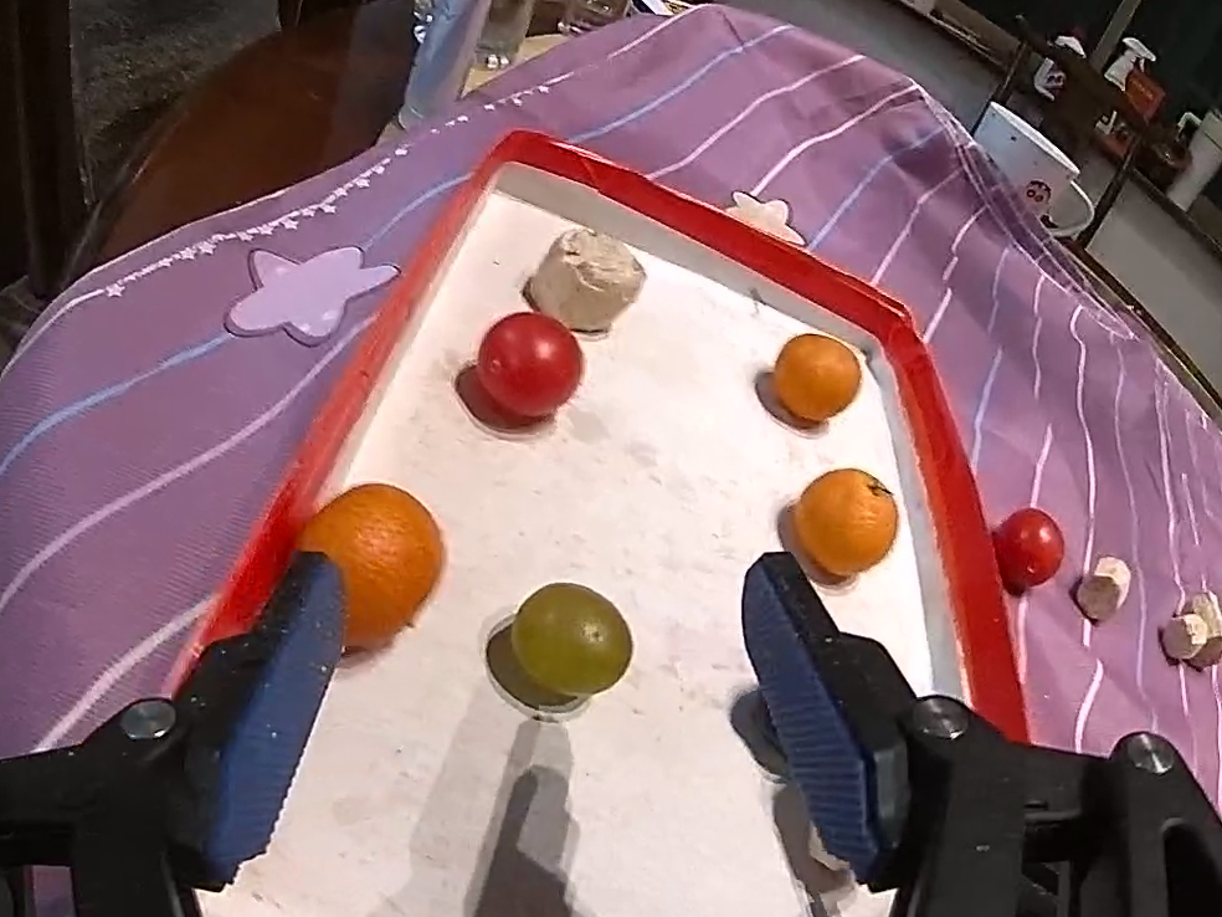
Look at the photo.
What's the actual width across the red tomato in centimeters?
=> 3.2
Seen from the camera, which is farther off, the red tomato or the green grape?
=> red tomato
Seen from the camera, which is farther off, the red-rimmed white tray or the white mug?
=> white mug
